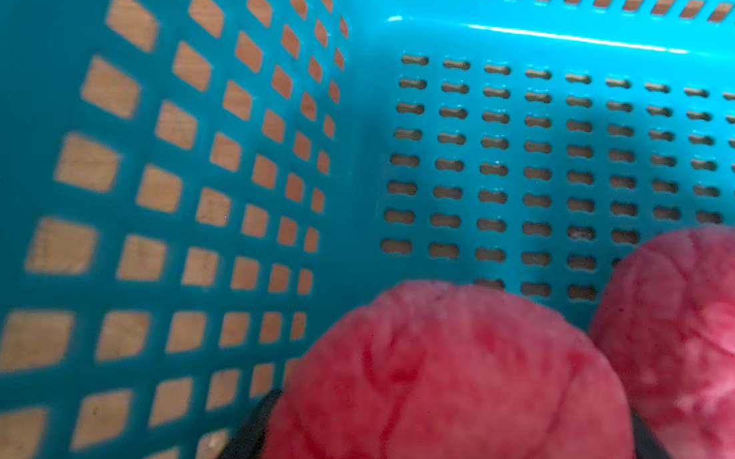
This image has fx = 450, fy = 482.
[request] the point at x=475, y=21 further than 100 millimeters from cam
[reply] Yes
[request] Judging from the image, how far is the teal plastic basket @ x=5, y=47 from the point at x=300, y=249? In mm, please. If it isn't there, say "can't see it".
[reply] Roughly 87 millimeters
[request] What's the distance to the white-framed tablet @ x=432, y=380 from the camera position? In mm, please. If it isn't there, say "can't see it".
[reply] can't see it
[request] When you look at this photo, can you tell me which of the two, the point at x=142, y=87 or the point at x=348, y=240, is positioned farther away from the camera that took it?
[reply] The point at x=348, y=240
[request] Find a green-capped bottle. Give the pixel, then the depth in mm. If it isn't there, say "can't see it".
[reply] can't see it
